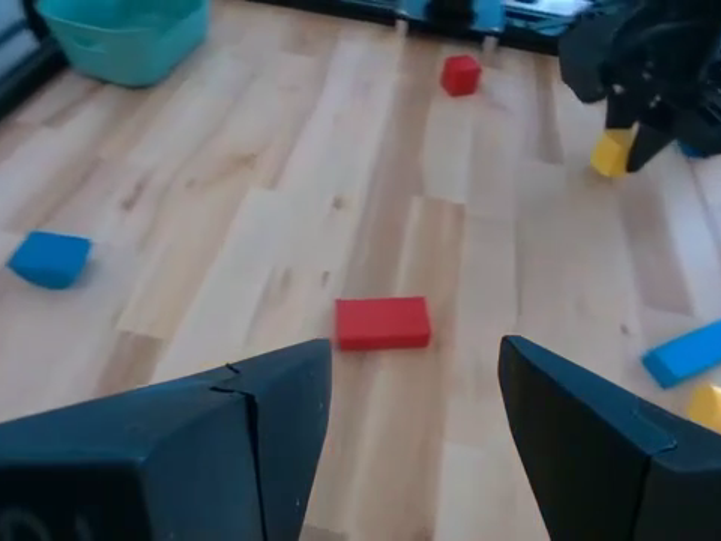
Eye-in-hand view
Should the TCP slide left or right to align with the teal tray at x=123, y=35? Left.
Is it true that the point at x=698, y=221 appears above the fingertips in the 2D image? Yes.
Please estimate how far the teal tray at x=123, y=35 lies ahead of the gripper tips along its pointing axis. 36.9 centimetres.
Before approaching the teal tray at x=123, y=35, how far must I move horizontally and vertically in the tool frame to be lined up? 22.6 centimetres left, 10.9 centimetres up.
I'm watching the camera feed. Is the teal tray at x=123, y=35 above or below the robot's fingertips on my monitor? Above.
